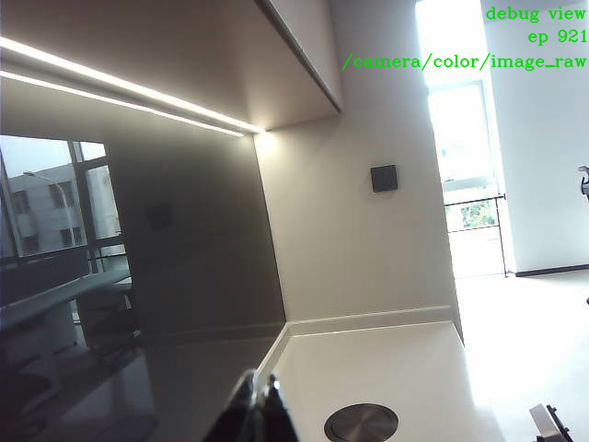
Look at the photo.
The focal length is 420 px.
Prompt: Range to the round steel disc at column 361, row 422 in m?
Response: 0.96 metres

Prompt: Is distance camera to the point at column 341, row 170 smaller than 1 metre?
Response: Nope

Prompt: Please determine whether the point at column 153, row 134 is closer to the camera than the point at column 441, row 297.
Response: Yep

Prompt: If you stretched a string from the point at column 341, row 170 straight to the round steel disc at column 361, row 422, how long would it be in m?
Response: 0.82 metres

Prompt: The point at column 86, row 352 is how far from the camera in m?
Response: 0.62 metres

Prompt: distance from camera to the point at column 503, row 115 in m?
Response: 3.98 metres

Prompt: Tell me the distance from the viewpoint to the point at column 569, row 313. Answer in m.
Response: 3.03 metres

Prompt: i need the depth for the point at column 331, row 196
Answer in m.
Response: 1.49 metres

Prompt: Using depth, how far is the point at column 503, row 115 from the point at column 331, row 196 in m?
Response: 3.20 metres

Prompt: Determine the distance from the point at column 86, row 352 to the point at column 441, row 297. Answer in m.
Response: 1.16 metres

